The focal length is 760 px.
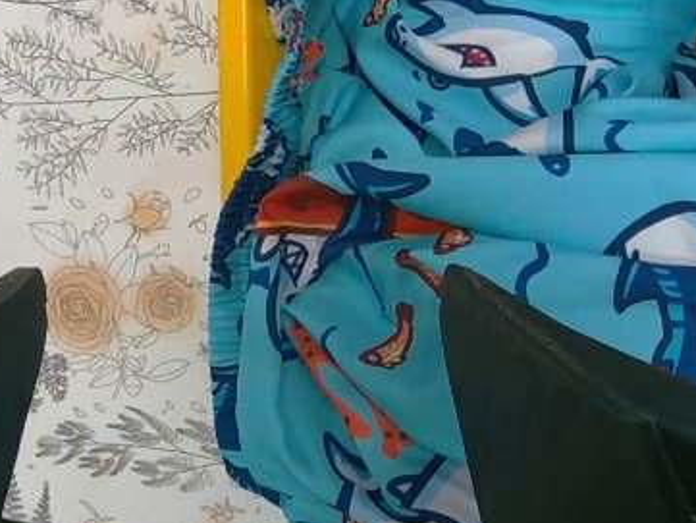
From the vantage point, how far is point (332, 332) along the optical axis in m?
0.200

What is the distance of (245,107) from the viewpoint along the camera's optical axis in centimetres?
24.5

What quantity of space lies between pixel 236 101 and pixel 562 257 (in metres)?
0.117

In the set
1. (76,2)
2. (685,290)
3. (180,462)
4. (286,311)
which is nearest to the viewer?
(685,290)

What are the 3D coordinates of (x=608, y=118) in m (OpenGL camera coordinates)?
(0.065, 0.036, -0.197)

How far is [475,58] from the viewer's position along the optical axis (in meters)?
0.250

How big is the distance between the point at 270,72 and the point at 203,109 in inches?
2.59

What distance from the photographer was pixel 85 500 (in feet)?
1.148

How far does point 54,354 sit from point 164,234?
80 millimetres

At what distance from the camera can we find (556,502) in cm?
10.2

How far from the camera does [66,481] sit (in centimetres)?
35.0

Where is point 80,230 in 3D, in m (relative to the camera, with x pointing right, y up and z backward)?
(-0.120, 0.013, -0.327)

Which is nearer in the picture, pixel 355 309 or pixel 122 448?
pixel 355 309

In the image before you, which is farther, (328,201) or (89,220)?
(89,220)

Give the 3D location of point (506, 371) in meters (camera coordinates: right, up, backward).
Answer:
(0.023, -0.016, -0.118)

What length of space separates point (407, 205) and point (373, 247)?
1.5 cm

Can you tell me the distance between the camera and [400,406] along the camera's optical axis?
194 mm

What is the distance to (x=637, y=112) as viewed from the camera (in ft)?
0.649

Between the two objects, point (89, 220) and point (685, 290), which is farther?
point (89, 220)

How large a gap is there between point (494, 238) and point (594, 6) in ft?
0.372

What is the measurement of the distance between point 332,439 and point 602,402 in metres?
0.121

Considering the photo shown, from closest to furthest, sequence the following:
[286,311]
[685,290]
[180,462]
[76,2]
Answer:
[685,290] → [286,311] → [76,2] → [180,462]

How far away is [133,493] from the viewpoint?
0.346 meters
